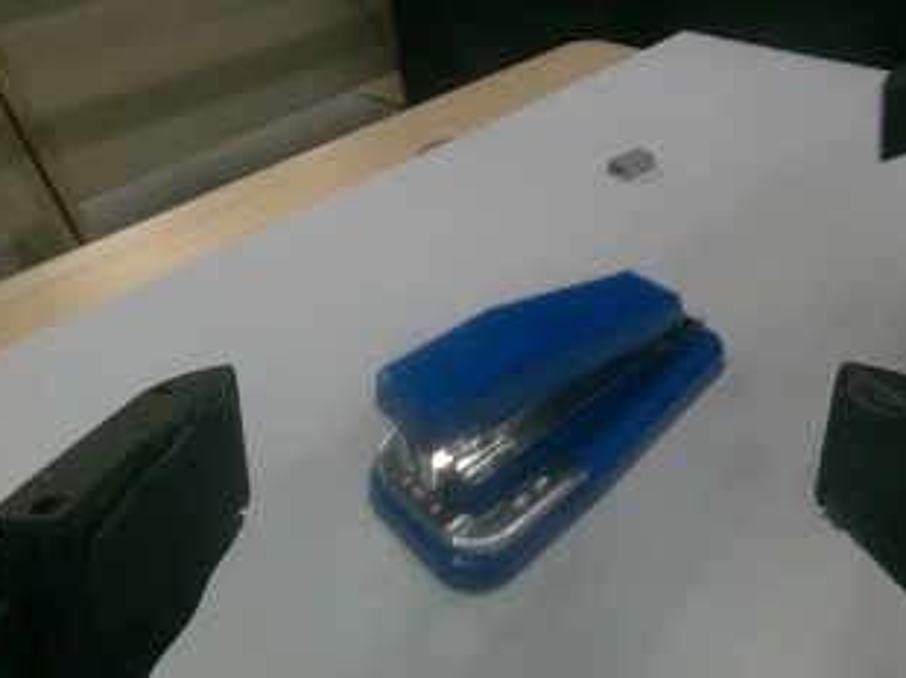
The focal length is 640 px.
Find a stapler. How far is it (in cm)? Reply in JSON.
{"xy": [530, 401], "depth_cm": 17.5}
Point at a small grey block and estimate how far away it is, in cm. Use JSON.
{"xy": [629, 165], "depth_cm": 34.1}
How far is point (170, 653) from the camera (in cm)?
16.9
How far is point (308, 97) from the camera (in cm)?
154.4
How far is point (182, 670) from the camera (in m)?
0.17
